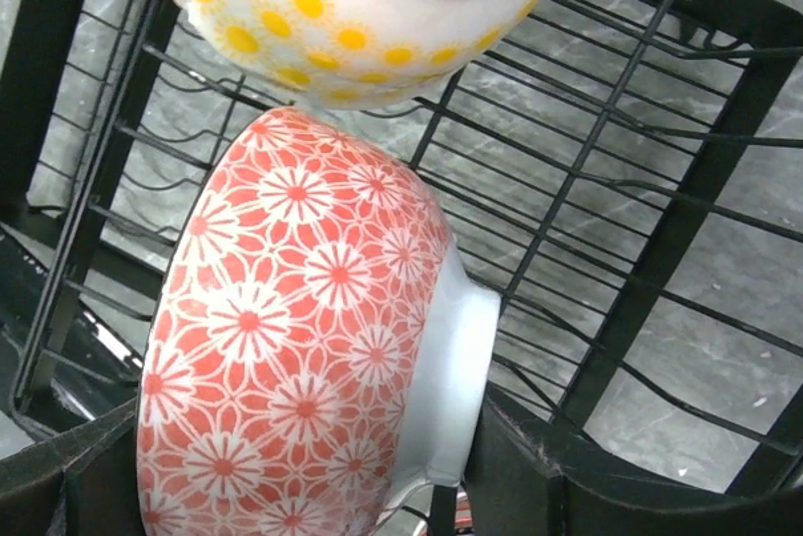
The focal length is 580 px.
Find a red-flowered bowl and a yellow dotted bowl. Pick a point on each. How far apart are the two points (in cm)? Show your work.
Red-flowered bowl: pixel (322, 334), depth ≈ 10.1 cm
Yellow dotted bowl: pixel (358, 49), depth ≈ 13.1 cm
Gap across the image ≈ 6.4 cm
Depth gap = 13.1 − 10.1 = 3.0 cm
Straight-line distance = √(gap across the image² + depth gap²) = √(6.4² + 3.0²) = 7.1 cm
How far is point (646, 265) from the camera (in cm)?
33.8
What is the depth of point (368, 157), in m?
0.12
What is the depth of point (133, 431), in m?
0.11
